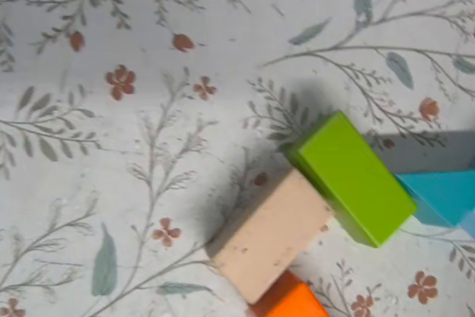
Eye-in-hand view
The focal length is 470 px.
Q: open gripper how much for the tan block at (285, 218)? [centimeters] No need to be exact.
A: About 3 centimeters across.
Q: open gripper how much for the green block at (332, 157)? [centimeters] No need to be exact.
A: About 3 centimeters across.
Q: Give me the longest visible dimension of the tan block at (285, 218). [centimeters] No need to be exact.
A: 6 centimeters end to end.
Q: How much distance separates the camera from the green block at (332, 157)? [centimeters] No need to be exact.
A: Close to 23 centimeters.
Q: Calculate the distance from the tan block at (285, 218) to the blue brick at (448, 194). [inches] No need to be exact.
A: They're about 3 inches apart.
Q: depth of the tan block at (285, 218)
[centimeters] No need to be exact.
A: Somewhere near 22 centimeters.
